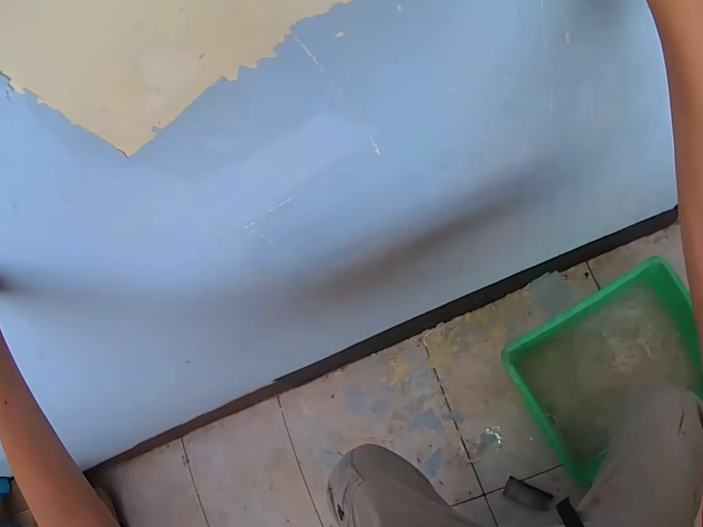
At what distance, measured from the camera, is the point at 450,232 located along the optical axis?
524mm

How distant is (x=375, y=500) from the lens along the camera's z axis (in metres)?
0.517

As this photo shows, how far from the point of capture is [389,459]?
58.6 centimetres

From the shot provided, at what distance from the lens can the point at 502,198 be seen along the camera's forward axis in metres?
0.481

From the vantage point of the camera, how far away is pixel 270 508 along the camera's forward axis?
2.996ft

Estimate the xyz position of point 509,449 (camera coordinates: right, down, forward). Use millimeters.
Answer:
(310, 382, 728)

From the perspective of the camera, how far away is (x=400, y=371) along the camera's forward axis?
88.5cm

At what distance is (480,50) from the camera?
0.873 ft

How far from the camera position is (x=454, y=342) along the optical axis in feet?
2.823

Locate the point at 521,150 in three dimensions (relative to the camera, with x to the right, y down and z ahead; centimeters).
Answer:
(17.2, -12.5, 39.5)

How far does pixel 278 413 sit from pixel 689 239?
96.6 centimetres

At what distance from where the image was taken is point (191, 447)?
3.574 feet

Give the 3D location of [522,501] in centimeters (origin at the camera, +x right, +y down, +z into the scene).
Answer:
(32.7, 49.0, 68.2)
